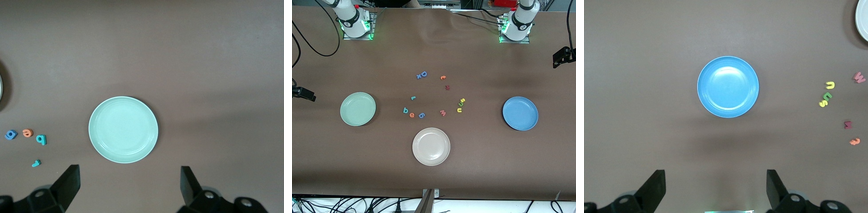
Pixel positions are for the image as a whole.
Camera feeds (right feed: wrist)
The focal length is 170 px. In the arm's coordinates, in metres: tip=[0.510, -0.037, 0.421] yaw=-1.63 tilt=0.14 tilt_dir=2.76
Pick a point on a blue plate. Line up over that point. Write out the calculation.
Blue plate: pixel (728, 86)
Spot straight below the gripper: (729, 99)
Gap right in the picture ≈ -0.005 m
Gap up in the picture ≈ 0.041 m
Picture right, in the arm's axes = (cos(yaw), sin(yaw)) = (cos(-1.63), sin(-1.63)) = (-0.059, -0.998)
Picture up, in the arm's axes = (-sin(yaw), cos(yaw)) = (0.998, -0.059)
Move = gap right * picture right + gap up * picture up = -0.005 * (-0.059, -0.998) + 0.041 * (0.998, -0.059) = (0.041, 0.003) m
Goal = tip + move = (0.510, -0.037) + (0.041, 0.003) = (0.551, -0.034) m
Length of the move = sqrt(0.041^2 + 0.003^2) = 0.041 m
Lined up already (within 0.02 m)? 0.041 >= 0.02, so no
